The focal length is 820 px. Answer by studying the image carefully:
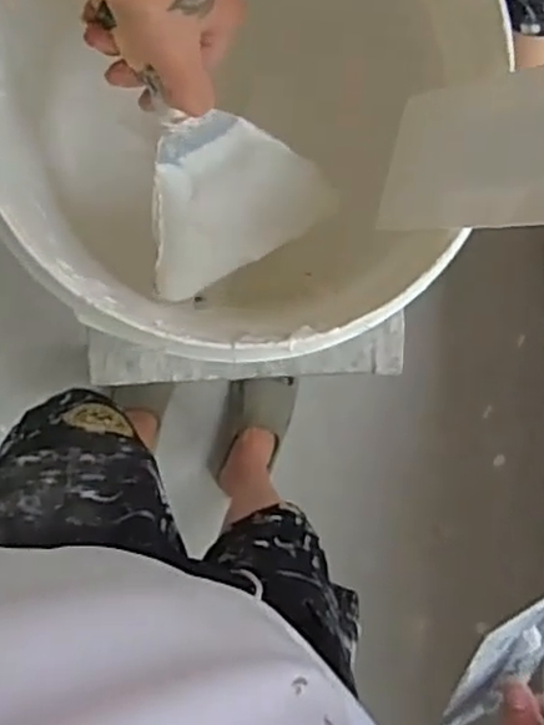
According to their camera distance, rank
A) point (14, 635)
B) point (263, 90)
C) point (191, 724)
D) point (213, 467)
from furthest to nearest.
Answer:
point (213, 467), point (263, 90), point (191, 724), point (14, 635)

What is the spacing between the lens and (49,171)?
614 mm

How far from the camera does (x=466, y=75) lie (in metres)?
0.477

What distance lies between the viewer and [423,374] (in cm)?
149.4

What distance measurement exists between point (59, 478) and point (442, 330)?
89.4 centimetres

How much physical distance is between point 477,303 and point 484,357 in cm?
9.8

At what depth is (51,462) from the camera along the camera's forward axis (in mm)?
779

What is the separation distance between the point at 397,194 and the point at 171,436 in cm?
102.8

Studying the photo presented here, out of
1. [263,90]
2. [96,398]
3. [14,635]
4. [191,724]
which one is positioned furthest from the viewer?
[96,398]

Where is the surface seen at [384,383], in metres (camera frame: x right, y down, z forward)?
(0.203, 0.035, 1.488)

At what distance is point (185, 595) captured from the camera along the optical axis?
1.339 feet

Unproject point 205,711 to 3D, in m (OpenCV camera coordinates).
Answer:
(-0.025, 0.132, 0.335)

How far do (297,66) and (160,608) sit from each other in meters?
0.450

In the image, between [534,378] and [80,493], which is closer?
[80,493]

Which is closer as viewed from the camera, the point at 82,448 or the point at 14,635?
the point at 14,635

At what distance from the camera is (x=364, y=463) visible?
4.957ft

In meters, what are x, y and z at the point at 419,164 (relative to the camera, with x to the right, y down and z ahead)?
(0.088, -0.118, 0.477)

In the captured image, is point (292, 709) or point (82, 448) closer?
point (292, 709)

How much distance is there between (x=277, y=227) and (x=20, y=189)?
0.506 ft

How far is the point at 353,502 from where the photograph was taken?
4.970 ft

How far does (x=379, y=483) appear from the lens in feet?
4.980

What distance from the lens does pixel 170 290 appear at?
0.510 metres

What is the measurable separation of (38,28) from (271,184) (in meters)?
0.196
